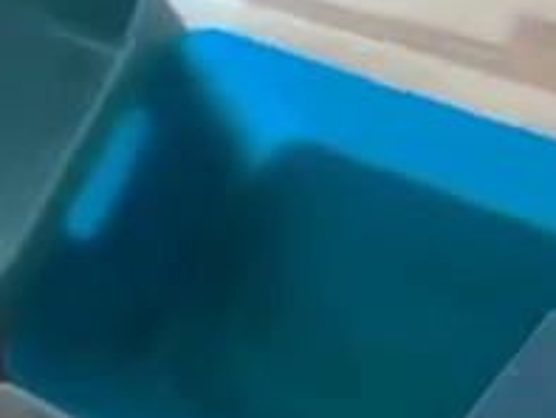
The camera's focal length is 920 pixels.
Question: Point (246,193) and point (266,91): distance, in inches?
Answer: 1.8 in

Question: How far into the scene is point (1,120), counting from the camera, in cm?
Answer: 43.9 cm

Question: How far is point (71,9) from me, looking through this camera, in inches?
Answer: 16.6 in

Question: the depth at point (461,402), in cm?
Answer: 30.6 cm

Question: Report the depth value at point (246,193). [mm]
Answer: 370 mm

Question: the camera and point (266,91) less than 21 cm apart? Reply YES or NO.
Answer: NO

